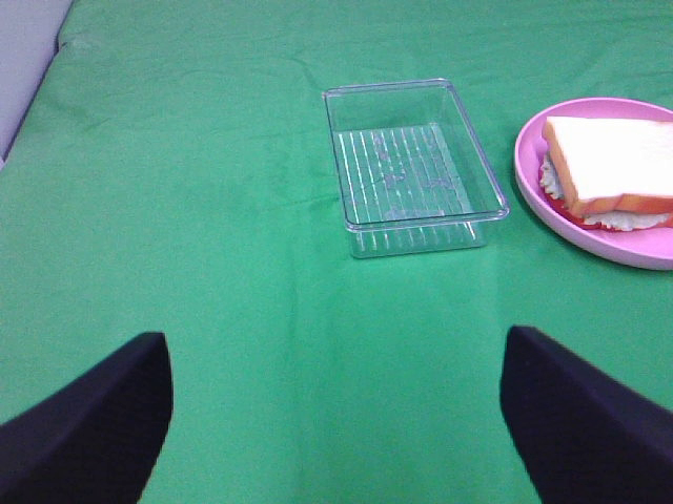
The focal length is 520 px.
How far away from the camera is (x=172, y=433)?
0.353 metres

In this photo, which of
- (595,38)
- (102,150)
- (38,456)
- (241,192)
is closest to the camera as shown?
(38,456)

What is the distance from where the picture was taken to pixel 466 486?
331 millimetres

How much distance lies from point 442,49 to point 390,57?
0.069m

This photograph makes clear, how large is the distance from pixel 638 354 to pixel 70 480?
412 mm

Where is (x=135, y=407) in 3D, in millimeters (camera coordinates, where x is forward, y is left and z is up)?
(100, 38, -34)

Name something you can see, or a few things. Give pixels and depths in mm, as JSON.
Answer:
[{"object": "plate", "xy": [589, 232], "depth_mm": 453}]

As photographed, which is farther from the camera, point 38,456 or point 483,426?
point 483,426

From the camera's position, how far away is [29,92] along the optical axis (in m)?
0.601

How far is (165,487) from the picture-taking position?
33.1 cm

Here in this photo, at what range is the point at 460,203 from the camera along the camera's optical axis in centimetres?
48.7

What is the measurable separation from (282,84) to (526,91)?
28.4 centimetres

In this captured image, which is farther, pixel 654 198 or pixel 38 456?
pixel 654 198

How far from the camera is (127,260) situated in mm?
447

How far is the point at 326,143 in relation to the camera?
548mm

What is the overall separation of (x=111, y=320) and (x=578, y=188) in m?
0.390

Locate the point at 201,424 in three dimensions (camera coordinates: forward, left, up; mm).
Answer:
(356, 91, -134)

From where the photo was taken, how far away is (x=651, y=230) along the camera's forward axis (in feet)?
1.501
